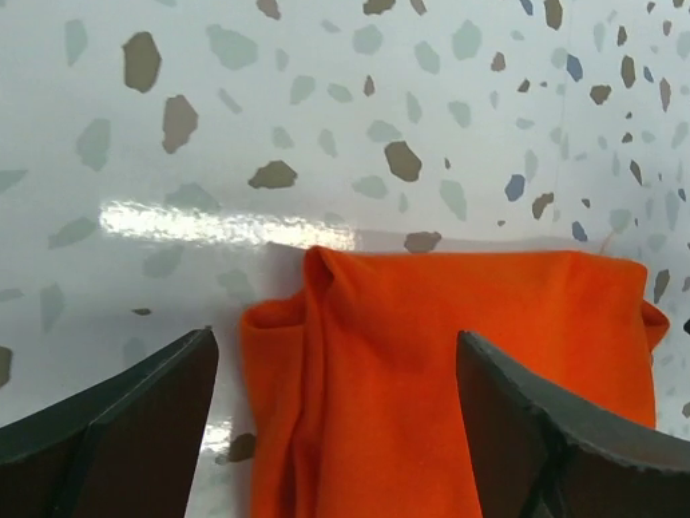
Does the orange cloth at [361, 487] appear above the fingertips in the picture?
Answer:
no
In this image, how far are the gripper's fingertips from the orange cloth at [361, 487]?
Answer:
7.6 cm
